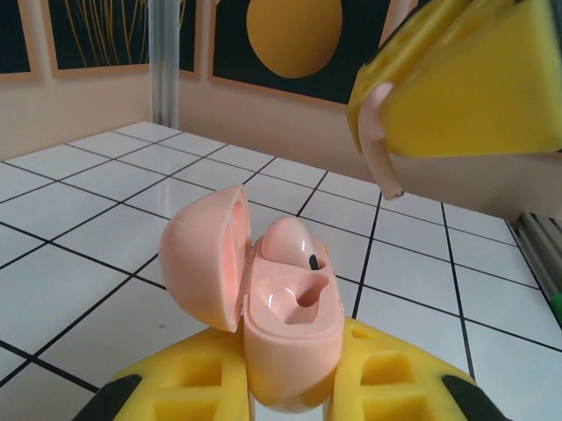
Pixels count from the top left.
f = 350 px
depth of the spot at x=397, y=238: 454 mm
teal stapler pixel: can't see any teal stapler
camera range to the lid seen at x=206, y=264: 63 mm
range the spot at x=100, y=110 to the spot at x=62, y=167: 172 mm
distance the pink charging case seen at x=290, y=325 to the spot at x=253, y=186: 466 mm
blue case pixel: no blue case in this image
